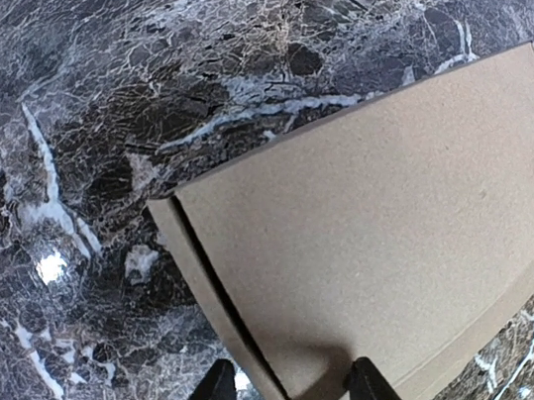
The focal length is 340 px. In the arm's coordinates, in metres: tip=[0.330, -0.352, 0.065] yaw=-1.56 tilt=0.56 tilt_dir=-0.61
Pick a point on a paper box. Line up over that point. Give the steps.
Paper box: at (376, 233)
Where the gripper would land: (297, 374)
Error right in the image ≈ 0.022 m
Error up in the image ≈ 0.043 m
Image right, in the arm's axes = (cos(yaw), sin(yaw)) = (cos(-1.56), sin(-1.56)) = (0.011, -1.000)
Image up, in the arm's axes = (-sin(yaw), cos(yaw)) = (1.000, 0.011)
Move = error right × image right + error up × image up = 0.022 × (0.011, -1.000) + 0.043 × (1.000, 0.011) = (0.043, -0.022) m
Target = tip + move = (0.330, -0.352) + (0.043, -0.022) = (0.373, -0.374) m
Distance to move = √(0.043² + (-0.022)²) = 0.048 m
Lined up before the move (within 0.02 m)? 0.048 ≥ 0.02, so no
